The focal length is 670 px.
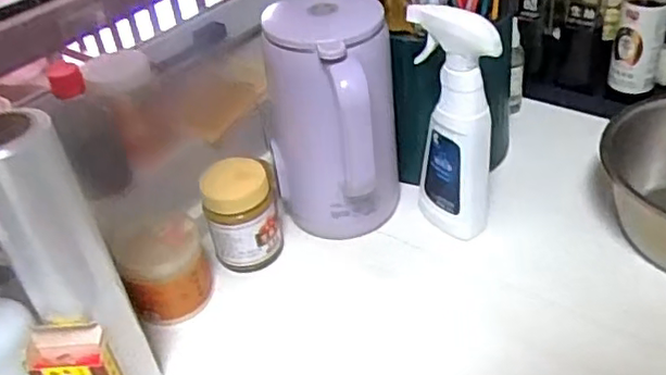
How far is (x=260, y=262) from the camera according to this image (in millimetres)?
766

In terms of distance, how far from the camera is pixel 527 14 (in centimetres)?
93.1

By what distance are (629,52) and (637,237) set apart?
31.0cm

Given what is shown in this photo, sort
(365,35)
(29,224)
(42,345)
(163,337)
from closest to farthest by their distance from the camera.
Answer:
1. (29,224)
2. (42,345)
3. (365,35)
4. (163,337)

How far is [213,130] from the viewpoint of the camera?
2.640 feet

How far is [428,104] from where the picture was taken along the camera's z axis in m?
0.781

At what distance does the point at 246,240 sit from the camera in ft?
2.406

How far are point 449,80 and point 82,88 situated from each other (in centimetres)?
36.3

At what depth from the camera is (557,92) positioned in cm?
95.8

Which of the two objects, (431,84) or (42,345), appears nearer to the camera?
(42,345)

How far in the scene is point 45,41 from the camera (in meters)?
0.891

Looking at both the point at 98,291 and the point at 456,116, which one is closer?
the point at 98,291

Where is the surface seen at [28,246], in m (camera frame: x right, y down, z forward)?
(-0.223, 0.043, 0.504)

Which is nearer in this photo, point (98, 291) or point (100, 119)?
point (98, 291)

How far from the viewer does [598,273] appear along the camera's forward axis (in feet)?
2.314

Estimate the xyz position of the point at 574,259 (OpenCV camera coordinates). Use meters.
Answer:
(0.267, 0.079, 0.727)

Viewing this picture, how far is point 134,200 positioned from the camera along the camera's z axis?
75.0 centimetres

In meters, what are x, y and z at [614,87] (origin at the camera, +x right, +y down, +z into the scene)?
(0.400, -0.142, 0.928)

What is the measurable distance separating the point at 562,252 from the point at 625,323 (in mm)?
108

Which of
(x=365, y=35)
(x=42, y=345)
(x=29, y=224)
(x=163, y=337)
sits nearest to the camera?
(x=29, y=224)

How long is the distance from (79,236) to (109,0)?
18.47 inches

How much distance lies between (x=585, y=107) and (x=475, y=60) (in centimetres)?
38.7

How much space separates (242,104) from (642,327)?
0.521 metres
